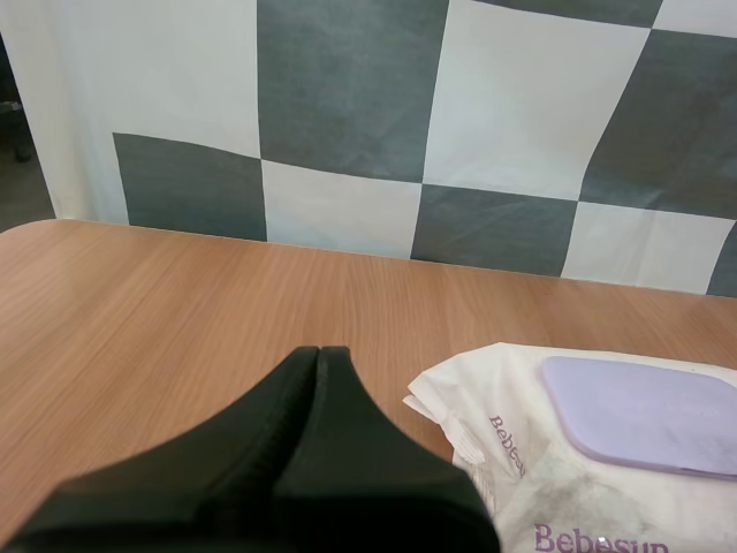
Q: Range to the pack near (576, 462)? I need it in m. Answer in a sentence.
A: It's about 0.19 metres away.
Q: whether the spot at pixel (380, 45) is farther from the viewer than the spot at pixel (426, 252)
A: no
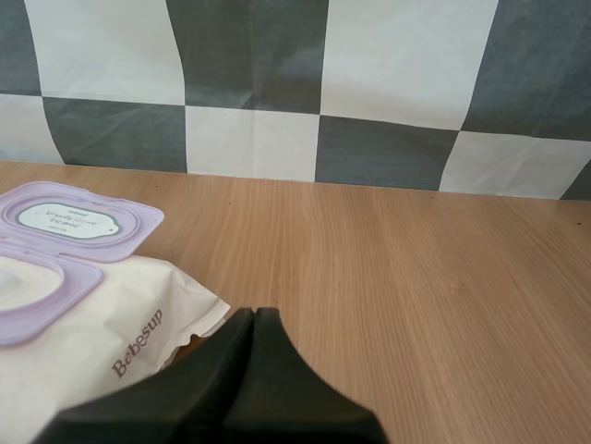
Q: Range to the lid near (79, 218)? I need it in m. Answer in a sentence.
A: It's about 0.25 metres away.
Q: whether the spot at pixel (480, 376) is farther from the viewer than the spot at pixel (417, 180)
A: no
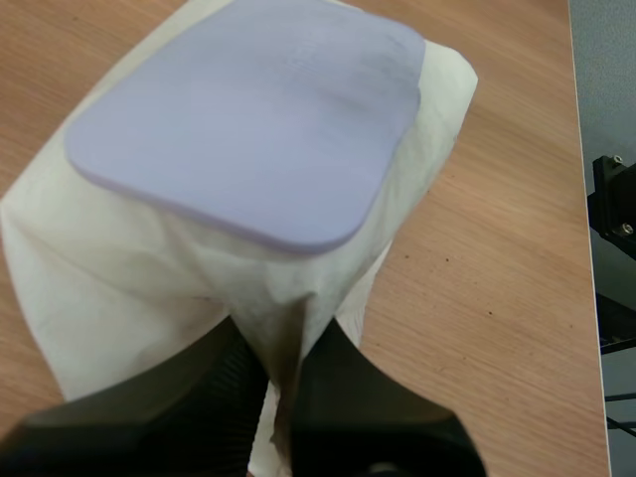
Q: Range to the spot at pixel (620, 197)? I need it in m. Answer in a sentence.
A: It's about 0.29 metres away.
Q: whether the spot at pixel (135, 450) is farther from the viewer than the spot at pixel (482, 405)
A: no
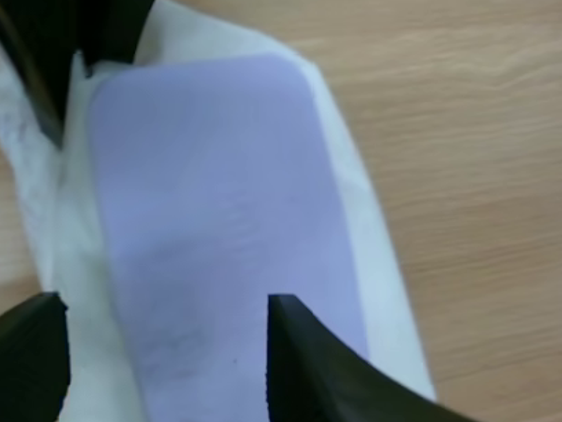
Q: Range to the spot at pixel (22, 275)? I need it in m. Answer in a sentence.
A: It's about 0.20 metres away.
